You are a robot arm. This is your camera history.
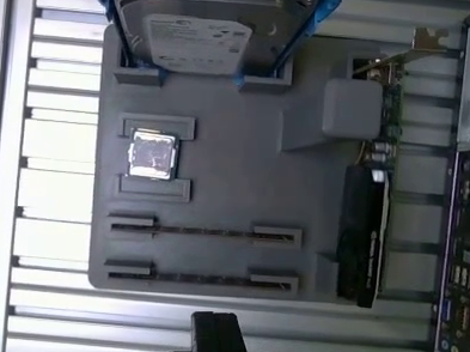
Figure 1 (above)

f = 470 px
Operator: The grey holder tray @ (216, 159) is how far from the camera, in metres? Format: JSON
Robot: {"result_m": 0.369}
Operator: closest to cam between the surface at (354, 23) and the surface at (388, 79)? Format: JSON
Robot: {"result": "surface at (388, 79)"}
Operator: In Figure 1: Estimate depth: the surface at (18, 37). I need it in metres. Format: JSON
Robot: {"result_m": 0.357}
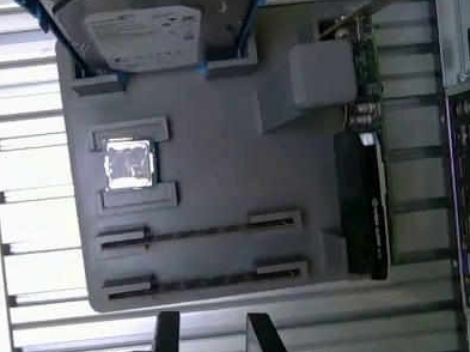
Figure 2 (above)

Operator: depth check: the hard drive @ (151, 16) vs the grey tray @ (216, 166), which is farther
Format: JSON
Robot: {"result": "grey tray"}
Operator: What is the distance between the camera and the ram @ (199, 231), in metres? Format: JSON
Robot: {"result_m": 0.347}
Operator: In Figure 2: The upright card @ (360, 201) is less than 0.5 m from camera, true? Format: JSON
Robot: {"result": true}
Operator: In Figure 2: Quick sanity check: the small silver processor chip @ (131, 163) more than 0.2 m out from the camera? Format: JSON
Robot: {"result": true}
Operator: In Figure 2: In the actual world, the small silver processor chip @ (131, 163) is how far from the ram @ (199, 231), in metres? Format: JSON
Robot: {"result_m": 0.071}
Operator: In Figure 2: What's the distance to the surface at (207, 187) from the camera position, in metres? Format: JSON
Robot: {"result_m": 0.349}
